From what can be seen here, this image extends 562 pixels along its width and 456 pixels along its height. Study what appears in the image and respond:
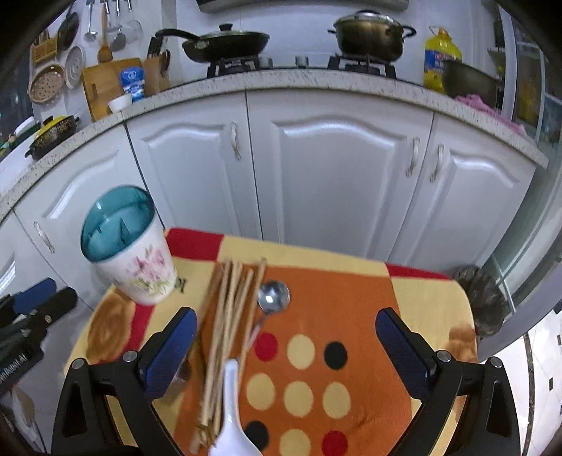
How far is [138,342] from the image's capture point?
227 millimetres

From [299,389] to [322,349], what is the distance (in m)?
0.053

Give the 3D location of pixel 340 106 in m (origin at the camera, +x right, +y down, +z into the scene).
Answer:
(0.126, -0.315, 0.389)

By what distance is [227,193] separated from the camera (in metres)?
0.644

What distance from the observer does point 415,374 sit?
0.063 meters

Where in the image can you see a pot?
(368, 33)

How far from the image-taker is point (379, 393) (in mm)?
180

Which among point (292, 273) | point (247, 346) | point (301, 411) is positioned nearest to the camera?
point (301, 411)

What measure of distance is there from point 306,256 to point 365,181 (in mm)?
321

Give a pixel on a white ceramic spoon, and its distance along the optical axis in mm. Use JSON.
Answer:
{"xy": [232, 413], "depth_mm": 163}

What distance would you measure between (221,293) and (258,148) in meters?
0.399

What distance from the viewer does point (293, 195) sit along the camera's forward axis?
1.974 feet

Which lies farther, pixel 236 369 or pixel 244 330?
pixel 244 330

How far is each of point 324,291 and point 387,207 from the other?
0.402 meters

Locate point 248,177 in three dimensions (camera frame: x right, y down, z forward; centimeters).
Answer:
(-9.8, -20.4, 58.5)

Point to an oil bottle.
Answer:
(439, 52)

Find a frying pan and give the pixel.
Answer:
[224, 42]

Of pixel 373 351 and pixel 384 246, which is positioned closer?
pixel 373 351

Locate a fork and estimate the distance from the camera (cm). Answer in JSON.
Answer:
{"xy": [179, 382], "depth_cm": 19.5}

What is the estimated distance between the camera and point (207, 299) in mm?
278

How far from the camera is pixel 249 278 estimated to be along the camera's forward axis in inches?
11.52

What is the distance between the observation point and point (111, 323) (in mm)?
242
